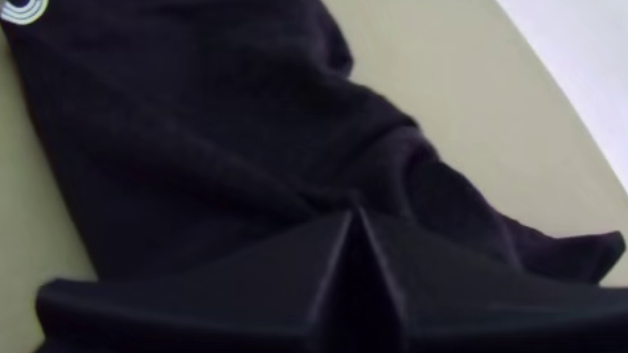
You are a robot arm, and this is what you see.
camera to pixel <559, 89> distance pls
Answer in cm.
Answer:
42.7 centimeters
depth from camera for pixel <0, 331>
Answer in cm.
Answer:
11.6 centimeters
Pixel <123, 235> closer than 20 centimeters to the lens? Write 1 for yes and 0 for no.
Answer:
1
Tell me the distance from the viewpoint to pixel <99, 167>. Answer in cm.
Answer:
14.6 centimeters
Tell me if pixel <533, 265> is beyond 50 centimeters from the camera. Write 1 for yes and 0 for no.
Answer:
0
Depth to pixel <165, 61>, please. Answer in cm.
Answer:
18.1 centimeters
